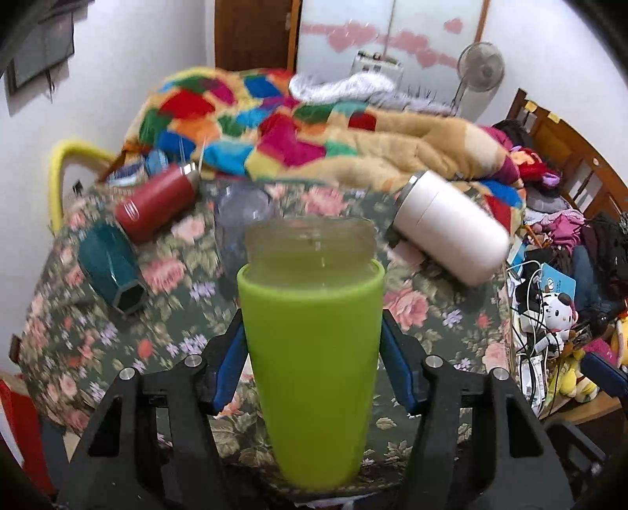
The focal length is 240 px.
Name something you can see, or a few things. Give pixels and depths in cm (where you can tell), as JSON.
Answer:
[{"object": "red flask", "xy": [157, 202], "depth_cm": 24.9}, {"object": "patchwork quilt", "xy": [314, 137], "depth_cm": 59.2}, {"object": "teal hexagonal cup", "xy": [112, 267], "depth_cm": 17.9}, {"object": "floral-covered table", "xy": [428, 334], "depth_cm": 22.6}, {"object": "lime-green cup", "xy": [312, 361], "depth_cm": 8.5}, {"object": "clear cup", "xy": [243, 220]}]

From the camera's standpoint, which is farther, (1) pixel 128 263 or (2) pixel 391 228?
(2) pixel 391 228

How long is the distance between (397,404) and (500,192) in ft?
2.10

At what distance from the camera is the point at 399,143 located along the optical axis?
21.99 inches

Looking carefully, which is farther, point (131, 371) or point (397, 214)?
point (397, 214)

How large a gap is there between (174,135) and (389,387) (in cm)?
67.9

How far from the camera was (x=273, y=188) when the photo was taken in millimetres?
328

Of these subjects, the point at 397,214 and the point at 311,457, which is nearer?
the point at 311,457

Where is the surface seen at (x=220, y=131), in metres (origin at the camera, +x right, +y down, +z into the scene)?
(-0.263, -0.342, 0.580)

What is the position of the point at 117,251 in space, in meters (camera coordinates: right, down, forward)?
(-0.208, -0.001, 0.193)

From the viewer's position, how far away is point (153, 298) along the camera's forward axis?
0.22 metres

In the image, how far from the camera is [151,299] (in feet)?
0.73

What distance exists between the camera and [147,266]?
0.805ft

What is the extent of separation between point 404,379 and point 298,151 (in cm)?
54.8

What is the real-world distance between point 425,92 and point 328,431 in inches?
91.20

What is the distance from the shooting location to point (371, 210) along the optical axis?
12.50 inches

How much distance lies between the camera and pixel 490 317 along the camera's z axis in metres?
0.24

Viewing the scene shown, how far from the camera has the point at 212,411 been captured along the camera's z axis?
0.06 meters
